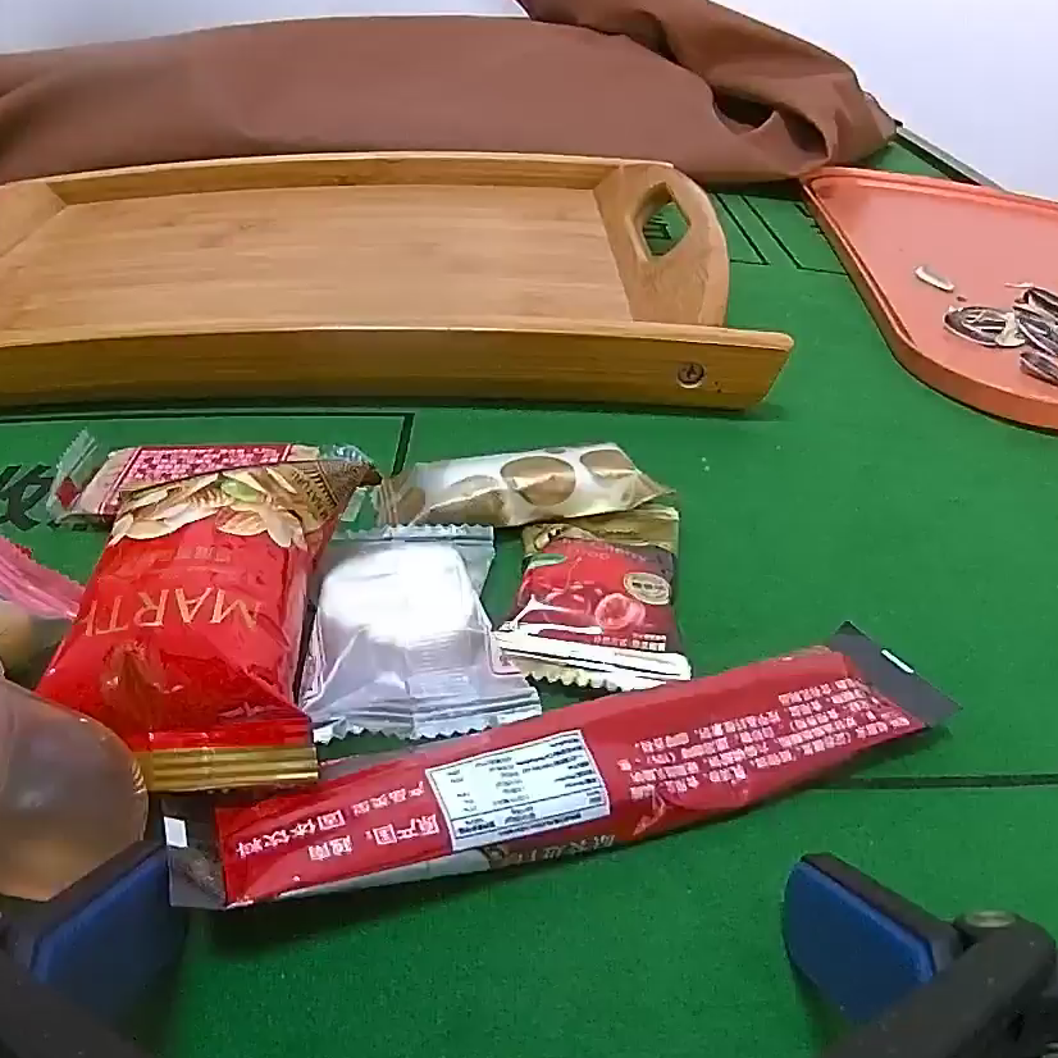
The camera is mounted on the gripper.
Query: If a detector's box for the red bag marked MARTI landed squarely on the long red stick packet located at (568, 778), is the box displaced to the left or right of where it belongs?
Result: right
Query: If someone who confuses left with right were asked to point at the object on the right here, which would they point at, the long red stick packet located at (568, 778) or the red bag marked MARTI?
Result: the red bag marked MARTI
